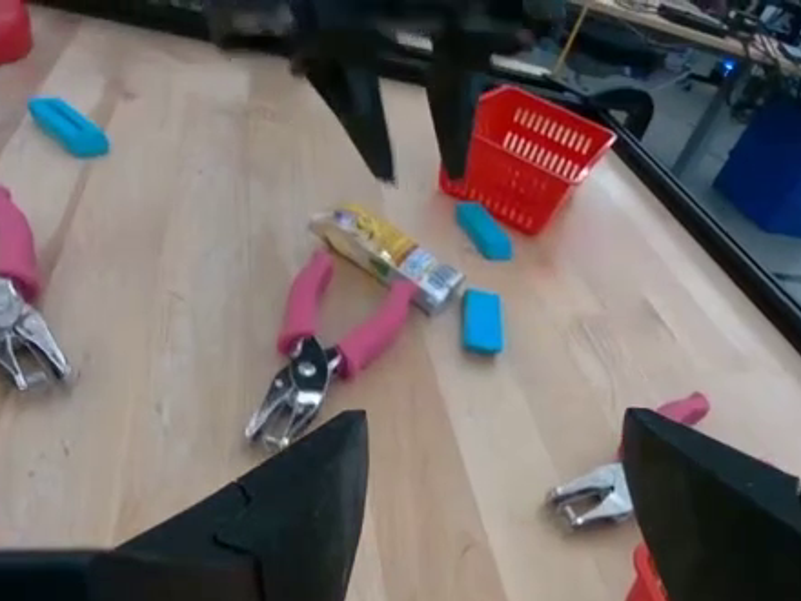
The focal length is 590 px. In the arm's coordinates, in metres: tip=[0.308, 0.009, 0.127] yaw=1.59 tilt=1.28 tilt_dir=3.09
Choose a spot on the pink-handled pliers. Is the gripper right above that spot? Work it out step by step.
Pink-handled pliers: at (8, 326)
Where the gripper would land: below the image
Offset right in the image: about -0.166 m
Offset up in the image: about 0.114 m
Image right, in the arm's axes = (cos(yaw), sin(yaw)) = (cos(1.59), sin(1.59)) = (-0.019, 1.000)
Image up, in the arm's axes = (-sin(yaw), cos(yaw)) = (-1.000, -0.019)
Move = offset right * image right + offset up * image up = -0.166 * (-0.019, 1.000) + 0.114 * (-1.000, -0.019) = (-0.111, -0.168) m
Target = tip + move = (0.308, 0.009) + (-0.111, -0.168) = (0.197, -0.159) m
Length of the move = sqrt((-0.111)^2 + (-0.168)^2) = 0.201 m
Lined up (within 0.02 m)? 0.201 >= 0.02, so no
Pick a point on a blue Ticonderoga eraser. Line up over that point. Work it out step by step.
Blue Ticonderoga eraser: at (477, 224)
Where the gripper would land: below the image
Offset right in the image: about 0.045 m
Offset up in the image: about 0.306 m
Image right, in the arm's axes = (cos(yaw), sin(yaw)) = (cos(1.59), sin(1.59)) = (-0.019, 1.000)
Image up, in the arm's axes = (-sin(yaw), cos(yaw)) = (-1.000, -0.019)
Move = offset right * image right + offset up * image up = 0.045 * (-0.019, 1.000) + 0.306 * (-1.000, -0.019) = (-0.307, 0.039) m
Target = tip + move = (0.308, 0.009) + (-0.307, 0.039) = (0.001, 0.048) m
Length of the move = sqrt((-0.307)^2 + 0.039^2) = 0.309 m
Lined up to begin with (within 0.02 m)? 0.309 >= 0.02, so no
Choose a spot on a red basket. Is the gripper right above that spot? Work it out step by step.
Red basket: at (530, 170)
Where the gripper would land: below the image
Offset right in the image: about 0.072 m
Offset up in the image: about 0.323 m
Image right, in the arm's axes = (cos(yaw), sin(yaw)) = (cos(1.59), sin(1.59)) = (-0.019, 1.000)
Image up, in the arm's axes = (-sin(yaw), cos(yaw)) = (-1.000, -0.019)
Move = offset right * image right + offset up * image up = 0.072 * (-0.019, 1.000) + 0.323 * (-1.000, -0.019) = (-0.324, 0.066) m
Target = tip + move = (0.308, 0.009) + (-0.324, 0.066) = (-0.016, 0.075) m
Length of the move = sqrt((-0.324)^2 + 0.066^2) = 0.331 m
Lined up (within 0.02 m)? 0.331 >= 0.02, so no
